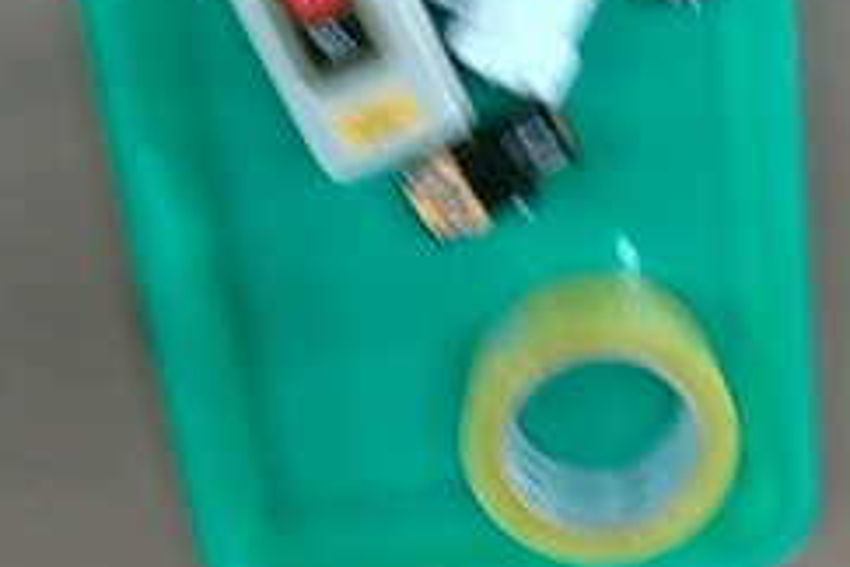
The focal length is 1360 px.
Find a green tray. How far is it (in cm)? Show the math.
Location: (250, 376)
Edges: (127, 244), (801, 166)
Size in the image = √((801 - 127)² + (244 - 166)²) = 678 px
True size ≈ 26.7 cm
Distance from the camera = focal length · true size / size in the image = 1360 · 26.7 / 678 = 53.6 cm
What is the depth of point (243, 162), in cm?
54.7
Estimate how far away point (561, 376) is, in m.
0.58
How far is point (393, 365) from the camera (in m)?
0.58
